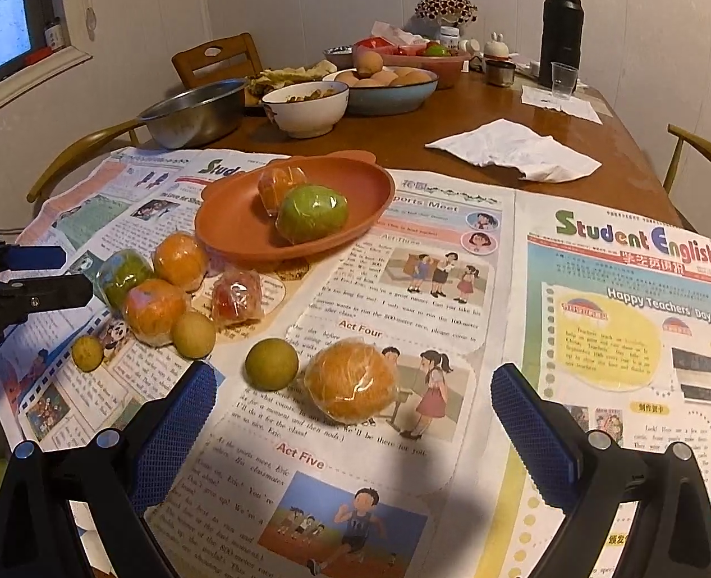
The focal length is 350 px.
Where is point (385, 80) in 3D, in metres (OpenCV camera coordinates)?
(0.047, -0.316, 0.454)

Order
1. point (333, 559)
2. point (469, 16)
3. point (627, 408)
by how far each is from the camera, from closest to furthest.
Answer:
point (333, 559), point (627, 408), point (469, 16)

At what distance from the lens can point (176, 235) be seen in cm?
21.3

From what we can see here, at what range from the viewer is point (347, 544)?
116mm

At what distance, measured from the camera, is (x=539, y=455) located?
0.073m

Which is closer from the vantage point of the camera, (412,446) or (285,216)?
(412,446)

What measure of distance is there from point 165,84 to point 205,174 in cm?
112.0

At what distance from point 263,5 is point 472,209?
134.8 centimetres

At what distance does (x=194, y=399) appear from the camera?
3.70 inches

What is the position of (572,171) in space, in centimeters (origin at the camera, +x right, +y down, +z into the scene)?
(23.5, -12.4, 30.2)

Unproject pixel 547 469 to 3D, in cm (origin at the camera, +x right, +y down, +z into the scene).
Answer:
(4.8, 4.6, 6.8)

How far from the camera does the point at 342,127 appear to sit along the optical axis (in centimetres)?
43.4

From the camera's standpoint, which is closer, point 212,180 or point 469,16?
point 212,180

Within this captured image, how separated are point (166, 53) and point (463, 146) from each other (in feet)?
4.270

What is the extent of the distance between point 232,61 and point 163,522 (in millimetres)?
1502

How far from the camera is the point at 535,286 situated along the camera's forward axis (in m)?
0.207

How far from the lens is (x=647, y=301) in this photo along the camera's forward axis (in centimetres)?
18.5

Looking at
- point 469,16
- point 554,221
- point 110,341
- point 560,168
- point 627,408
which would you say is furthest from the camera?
point 469,16

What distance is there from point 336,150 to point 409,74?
0.222 meters

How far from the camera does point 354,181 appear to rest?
0.946 feet

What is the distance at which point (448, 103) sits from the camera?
50.3 cm

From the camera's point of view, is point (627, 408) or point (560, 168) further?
point (560, 168)

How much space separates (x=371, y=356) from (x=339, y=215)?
117 millimetres
